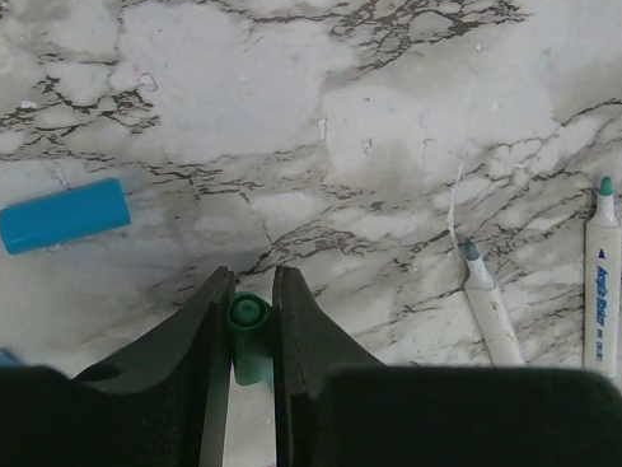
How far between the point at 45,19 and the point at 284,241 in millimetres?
89

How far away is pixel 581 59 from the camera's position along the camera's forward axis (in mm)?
181

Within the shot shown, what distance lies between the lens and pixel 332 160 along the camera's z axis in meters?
0.155

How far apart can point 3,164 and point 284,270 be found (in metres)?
0.078

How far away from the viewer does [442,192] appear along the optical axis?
0.178 metres

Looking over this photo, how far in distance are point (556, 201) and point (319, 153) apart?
0.109m

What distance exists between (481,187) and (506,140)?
19 mm

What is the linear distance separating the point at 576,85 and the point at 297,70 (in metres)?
0.111

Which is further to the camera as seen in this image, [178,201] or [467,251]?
[467,251]

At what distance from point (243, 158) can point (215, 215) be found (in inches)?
0.74

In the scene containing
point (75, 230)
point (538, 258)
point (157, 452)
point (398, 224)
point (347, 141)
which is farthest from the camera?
point (538, 258)

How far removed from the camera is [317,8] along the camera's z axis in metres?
0.135

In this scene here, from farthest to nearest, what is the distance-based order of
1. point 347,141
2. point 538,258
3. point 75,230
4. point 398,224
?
1. point 538,258
2. point 398,224
3. point 347,141
4. point 75,230

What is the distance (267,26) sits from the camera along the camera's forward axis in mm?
131

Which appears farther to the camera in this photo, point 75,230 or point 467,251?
point 467,251

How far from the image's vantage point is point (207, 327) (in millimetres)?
97

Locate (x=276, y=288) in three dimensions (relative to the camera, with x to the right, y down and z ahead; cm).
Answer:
(-0.9, 1.4, 12.9)

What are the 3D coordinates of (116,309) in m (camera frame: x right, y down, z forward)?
(-0.057, 0.023, 0.144)

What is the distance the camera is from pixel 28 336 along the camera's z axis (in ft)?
0.448

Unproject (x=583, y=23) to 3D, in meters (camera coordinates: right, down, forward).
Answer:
(0.094, -0.073, 0.175)

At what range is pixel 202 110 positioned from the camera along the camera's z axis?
0.132 m

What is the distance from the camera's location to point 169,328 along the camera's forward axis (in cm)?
9.5

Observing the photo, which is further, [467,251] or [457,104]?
[467,251]
